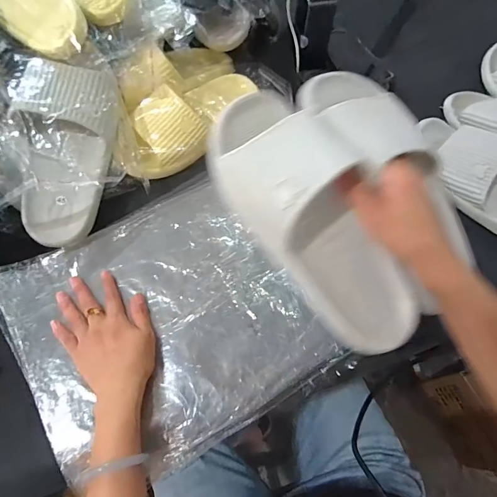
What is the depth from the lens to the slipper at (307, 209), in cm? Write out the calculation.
Opposite edges: (227, 106), (413, 333)
Physical size across the line of sight ≈ 26.5 cm
Apparent size = √((413 − 227)² + (333 − 106)²) = 293 px
Focal length ≈ 350 px
Distance = focal length × physical size ÷ apparent size = 350 × 26.5 ÷ 293 = 31.7 cm
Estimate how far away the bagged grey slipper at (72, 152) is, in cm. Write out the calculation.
Opposite edges: (75, 65), (42, 245)
Physical size across the line of sight ≈ 23.0 cm
Apparent size = √((75 − 42)² + (245 − 65)²) = 183 px
Distance = focal length × physical size ÷ apparent size = 350 × 23.0 ÷ 183 = 44.0 cm
